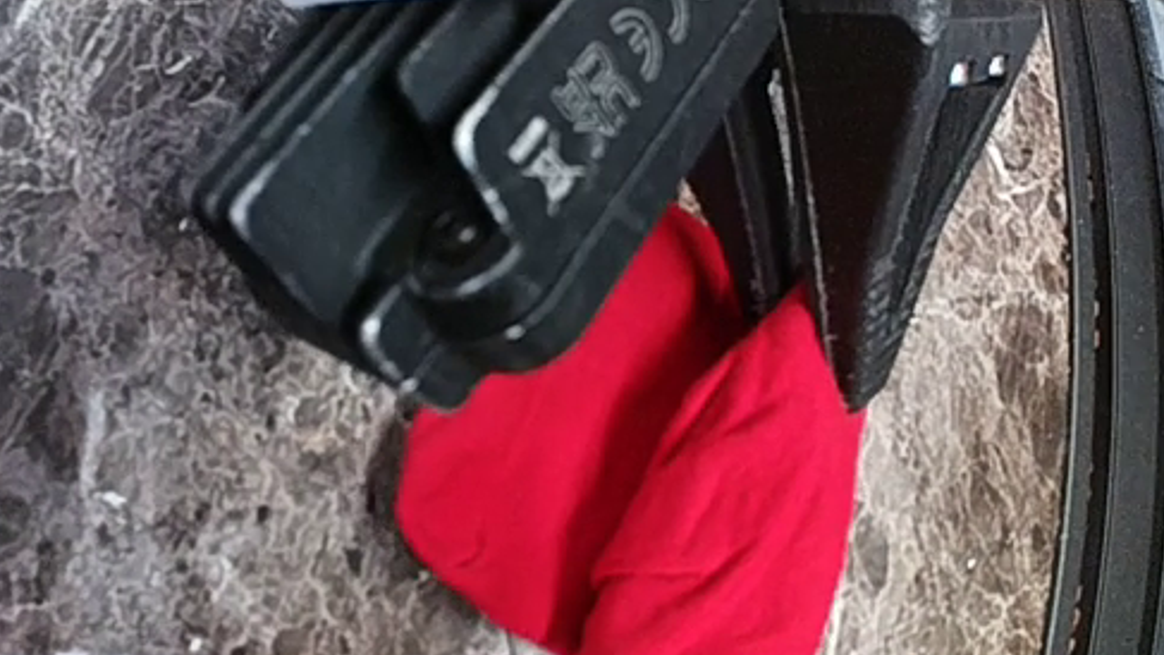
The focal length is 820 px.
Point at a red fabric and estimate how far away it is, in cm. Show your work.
Position in the image: (636, 503)
Endpoints: (547, 647), (802, 298)
Span in pixels = sqrt((802 - 547)**2 + (647 - 298)**2) = 432 px
Real span ~ 7.1 cm
Distance from the camera = focal length * real span / span in pixels = 820 * 7.1 / 432 = 13.5 cm
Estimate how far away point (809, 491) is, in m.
0.118
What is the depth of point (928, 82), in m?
0.087
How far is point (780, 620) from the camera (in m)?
0.114
